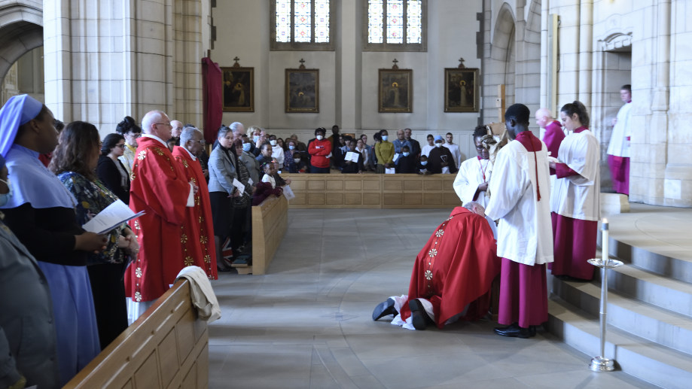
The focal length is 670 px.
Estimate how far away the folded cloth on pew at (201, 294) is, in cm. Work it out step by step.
Edges: (185, 267), (216, 320)
Actual size ≈ 32.5 cm
Size in pixels = √((216 - 185)² + (320 - 267)²) = 61 px
Distance = focal length · actual size / size in pixels = 670 · 32.5 / 61 = 357.0 cm
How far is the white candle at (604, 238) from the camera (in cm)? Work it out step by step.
Edges: (605, 217), (604, 263)
Actual size ≈ 27.2 cm
Size in pixels = √((605 - 604)² + (263 - 217)²) = 46 px
Distance = focal length · actual size / size in pixels = 670 · 27.2 / 46 = 396.2 cm
